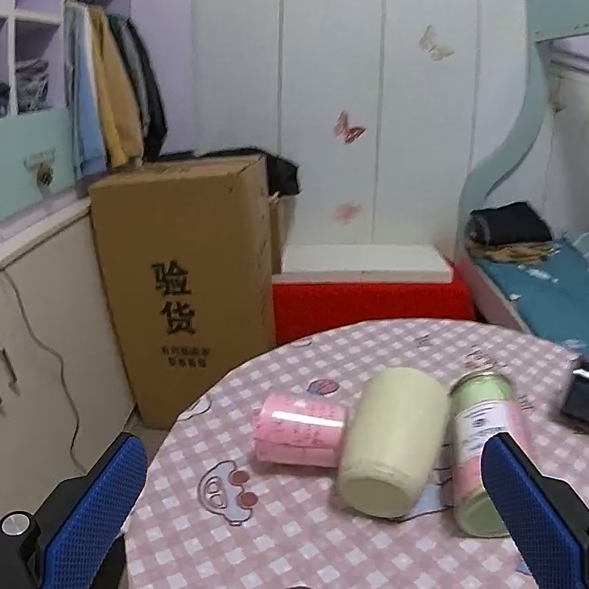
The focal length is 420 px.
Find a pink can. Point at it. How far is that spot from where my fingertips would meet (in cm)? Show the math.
Where the fingertips would meet: pixel (314, 426), depth ≈ 13.1 cm
Pink can: pixel (297, 431), depth ≈ 31.6 cm
Ahead = object depth - fingertip depth = 31.6 - 13.1 = 18.5 cm
Right of the fingertips ≈ -1.3 cm
Down from the fingertips ≈ 5.3 cm
Distance = √(ahead² + right² + down²) = √(18.5² + (-1.3)² + 5.3²) = 19.3 cm
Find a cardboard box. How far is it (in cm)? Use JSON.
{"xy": [180, 232], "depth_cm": 100.4}
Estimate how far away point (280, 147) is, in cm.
157.5
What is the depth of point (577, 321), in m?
1.11
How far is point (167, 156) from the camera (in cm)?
150.2
